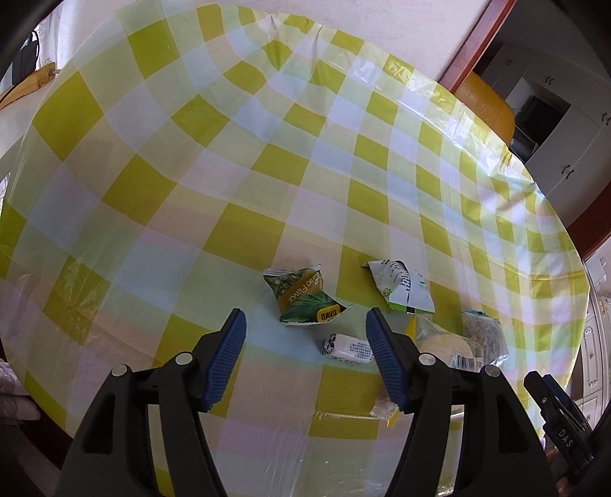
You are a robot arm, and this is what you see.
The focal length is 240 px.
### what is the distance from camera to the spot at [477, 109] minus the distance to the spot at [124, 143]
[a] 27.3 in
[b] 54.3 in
a

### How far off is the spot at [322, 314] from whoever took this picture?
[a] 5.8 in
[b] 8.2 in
a

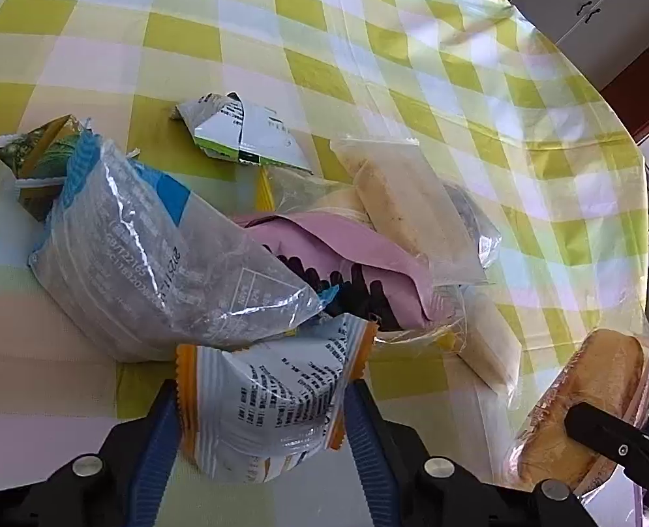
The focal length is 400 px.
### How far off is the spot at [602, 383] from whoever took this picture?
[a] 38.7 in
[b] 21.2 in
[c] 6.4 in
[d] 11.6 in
c

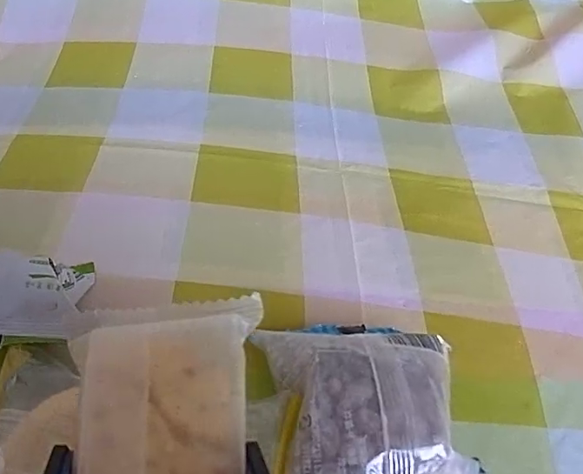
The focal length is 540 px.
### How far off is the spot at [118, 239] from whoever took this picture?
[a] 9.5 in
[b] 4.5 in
a

